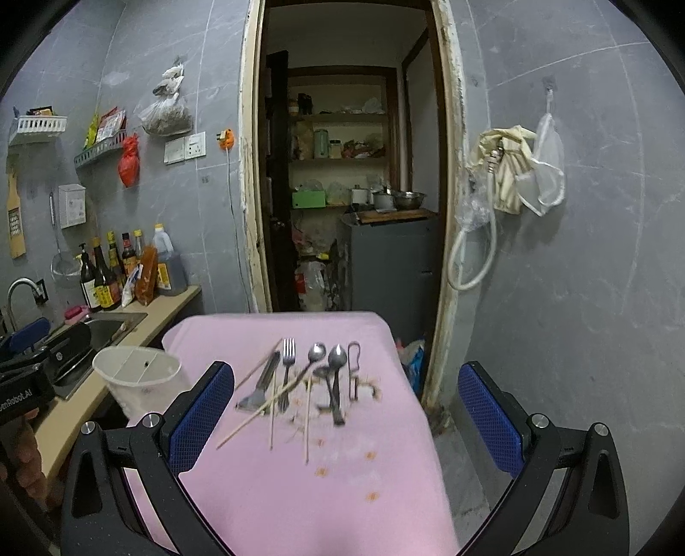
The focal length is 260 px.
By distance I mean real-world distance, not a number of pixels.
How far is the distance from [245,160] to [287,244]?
0.89 metres

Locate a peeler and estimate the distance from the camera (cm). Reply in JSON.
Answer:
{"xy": [353, 368], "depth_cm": 47.4}

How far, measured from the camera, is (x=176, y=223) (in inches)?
30.96

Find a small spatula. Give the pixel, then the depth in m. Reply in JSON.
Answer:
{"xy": [261, 385], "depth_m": 0.432}

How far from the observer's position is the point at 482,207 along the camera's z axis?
0.68m

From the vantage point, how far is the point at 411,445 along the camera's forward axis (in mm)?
304

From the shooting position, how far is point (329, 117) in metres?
1.77

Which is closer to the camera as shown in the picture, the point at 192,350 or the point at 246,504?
the point at 246,504

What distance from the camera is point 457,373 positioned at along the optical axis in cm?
109.9

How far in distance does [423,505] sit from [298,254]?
1.95 metres

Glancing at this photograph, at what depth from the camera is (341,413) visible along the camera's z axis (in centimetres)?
37.1

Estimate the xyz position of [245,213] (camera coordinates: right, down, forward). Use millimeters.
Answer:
(-329, -251, 809)

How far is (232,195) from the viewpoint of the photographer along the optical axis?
776 millimetres

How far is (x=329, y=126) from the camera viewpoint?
1.86 m

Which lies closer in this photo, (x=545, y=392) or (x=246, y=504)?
(x=246, y=504)

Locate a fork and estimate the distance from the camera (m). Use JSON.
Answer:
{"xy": [288, 364], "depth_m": 0.493}

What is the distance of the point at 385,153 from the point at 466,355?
5.454 ft

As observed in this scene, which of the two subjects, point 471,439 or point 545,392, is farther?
point 471,439

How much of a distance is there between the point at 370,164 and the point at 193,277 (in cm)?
169.7

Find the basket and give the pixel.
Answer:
(137, 377)

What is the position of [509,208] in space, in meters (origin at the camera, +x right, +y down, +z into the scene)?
(0.485, -0.236, 0.638)
